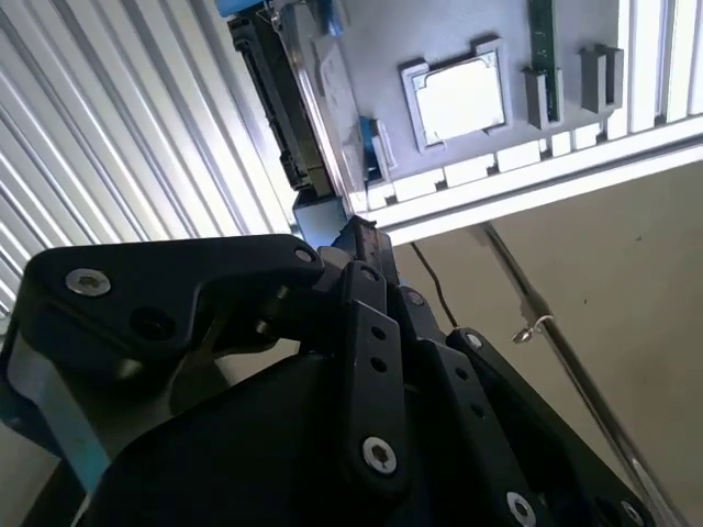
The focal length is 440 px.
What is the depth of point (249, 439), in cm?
6.6
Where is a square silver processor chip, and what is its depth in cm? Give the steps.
Location: (457, 98)
Opposite edges: (410, 109), (501, 90)
Size in the image = sqrt((501 - 410)^2 + (109 - 90)^2) = 93 px
True size ≈ 5.9 cm
Distance from the camera = focal length * true size / size in the image = 440 * 5.9 / 93 = 27.9 cm
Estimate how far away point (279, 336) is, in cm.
10.9
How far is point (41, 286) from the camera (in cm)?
6.7
